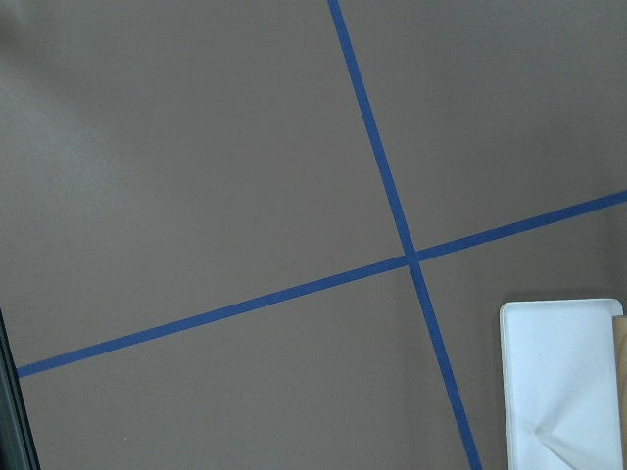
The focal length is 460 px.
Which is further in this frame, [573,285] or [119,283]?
[119,283]

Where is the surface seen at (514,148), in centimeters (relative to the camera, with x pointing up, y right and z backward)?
(8.4, 18.8, -42.6)

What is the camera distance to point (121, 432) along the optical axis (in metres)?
0.433

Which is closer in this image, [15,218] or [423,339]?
[423,339]

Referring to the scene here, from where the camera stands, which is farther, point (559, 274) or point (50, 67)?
point (50, 67)

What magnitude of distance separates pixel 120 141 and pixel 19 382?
25.5cm

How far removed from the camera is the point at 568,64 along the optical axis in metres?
0.428

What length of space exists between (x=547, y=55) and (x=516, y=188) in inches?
5.16

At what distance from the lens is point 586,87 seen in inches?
16.75

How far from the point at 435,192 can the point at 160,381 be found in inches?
12.46

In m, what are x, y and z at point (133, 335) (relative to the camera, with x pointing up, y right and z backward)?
(-0.094, -0.173, -0.438)

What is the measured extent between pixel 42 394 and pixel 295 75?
39.5 centimetres

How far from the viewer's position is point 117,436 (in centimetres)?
43.3

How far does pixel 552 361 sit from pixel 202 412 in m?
0.324

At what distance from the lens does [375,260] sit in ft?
1.404

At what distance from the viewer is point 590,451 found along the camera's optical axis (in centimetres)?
40.1

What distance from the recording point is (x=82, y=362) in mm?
439

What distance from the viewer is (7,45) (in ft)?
1.532

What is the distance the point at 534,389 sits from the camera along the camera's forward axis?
0.409 meters

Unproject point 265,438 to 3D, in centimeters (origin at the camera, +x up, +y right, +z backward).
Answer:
(-18.7, -4.5, -42.4)

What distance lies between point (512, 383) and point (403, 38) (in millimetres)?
338
